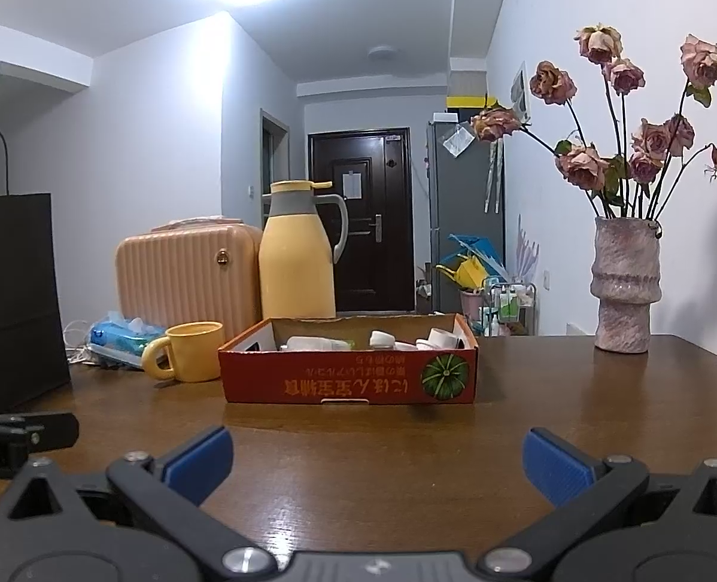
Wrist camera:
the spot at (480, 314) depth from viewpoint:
2.657 meters
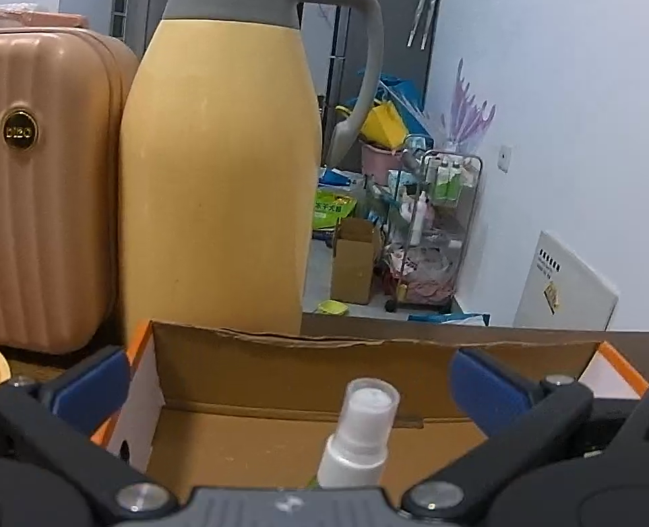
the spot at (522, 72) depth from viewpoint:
1.548 meters
